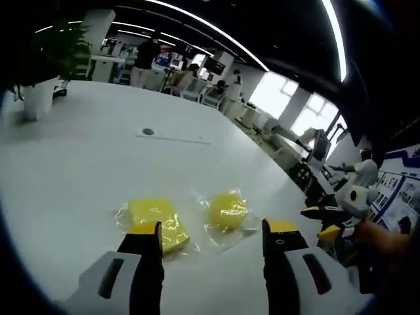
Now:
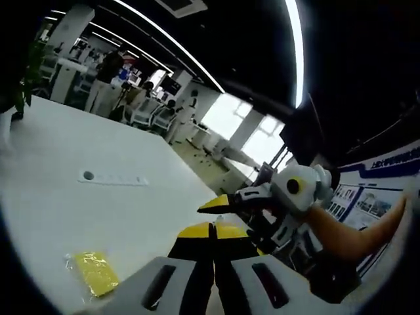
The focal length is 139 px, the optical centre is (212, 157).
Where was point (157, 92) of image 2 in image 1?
[202, 73]
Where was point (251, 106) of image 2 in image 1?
[297, 84]
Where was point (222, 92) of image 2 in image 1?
[266, 71]
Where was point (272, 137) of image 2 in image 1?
[320, 116]
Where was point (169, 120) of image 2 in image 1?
[218, 99]
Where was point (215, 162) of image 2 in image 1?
[265, 141]
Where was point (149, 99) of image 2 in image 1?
[196, 79]
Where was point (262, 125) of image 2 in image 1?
[309, 103]
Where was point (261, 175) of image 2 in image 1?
[318, 144]
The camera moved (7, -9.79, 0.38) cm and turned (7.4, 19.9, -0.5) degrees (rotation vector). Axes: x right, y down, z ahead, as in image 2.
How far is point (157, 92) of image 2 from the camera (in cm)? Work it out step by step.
In image 1: (202, 73)
Lens distortion: too large to triangulate
Estimated depth ≈ 321.9 cm
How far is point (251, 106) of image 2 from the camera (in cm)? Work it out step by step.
In image 1: (297, 84)
Lens distortion: too large to triangulate
Estimated depth ≈ 505.0 cm
